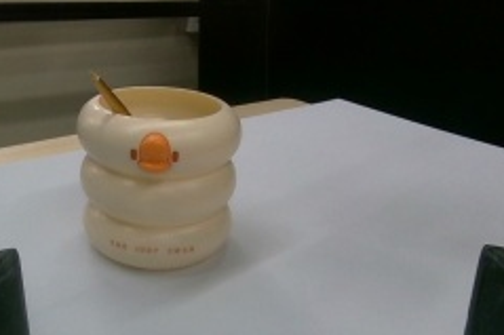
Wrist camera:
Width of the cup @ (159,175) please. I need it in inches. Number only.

3.9

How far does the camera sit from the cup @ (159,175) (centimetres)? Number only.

25.7

